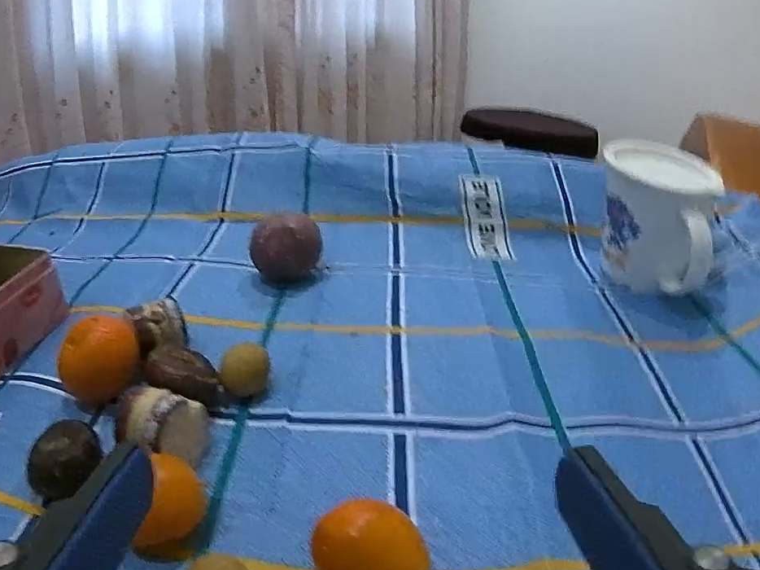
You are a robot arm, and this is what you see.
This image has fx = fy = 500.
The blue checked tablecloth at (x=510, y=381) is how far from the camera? 0.249 m
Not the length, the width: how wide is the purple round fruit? 0.050 m
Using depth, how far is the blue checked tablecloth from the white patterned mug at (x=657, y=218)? 0.173 m
